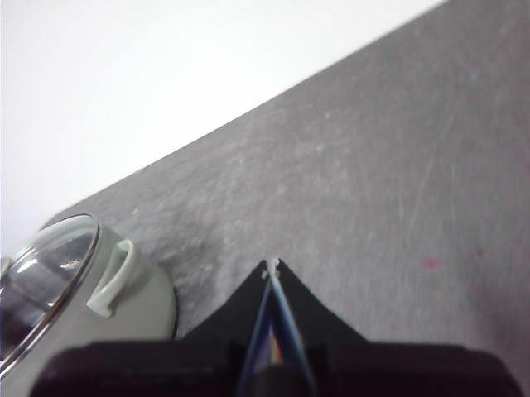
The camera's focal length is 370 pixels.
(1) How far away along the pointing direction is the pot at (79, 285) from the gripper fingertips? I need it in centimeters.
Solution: 15.9
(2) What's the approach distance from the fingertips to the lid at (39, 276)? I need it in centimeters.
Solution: 27.7
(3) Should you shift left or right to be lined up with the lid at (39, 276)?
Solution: left
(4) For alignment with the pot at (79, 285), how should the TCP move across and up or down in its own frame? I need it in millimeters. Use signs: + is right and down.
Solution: (-164, 116)
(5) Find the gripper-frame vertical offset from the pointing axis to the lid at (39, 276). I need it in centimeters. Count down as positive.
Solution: 18.4
